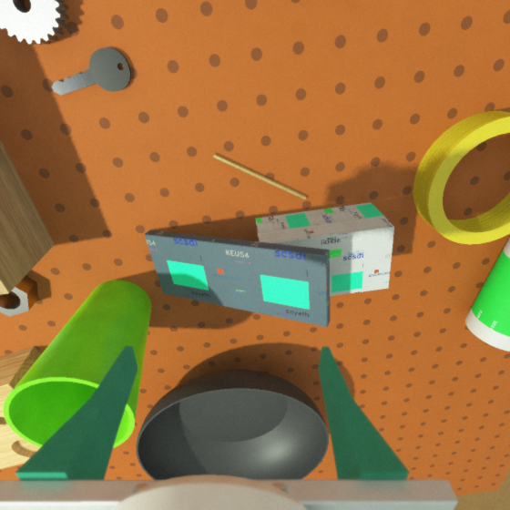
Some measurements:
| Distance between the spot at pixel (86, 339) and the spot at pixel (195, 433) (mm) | 247 |
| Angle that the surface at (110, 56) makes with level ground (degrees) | 0 |
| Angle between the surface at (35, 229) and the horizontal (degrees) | 90 |
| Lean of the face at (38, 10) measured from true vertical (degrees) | 90 |
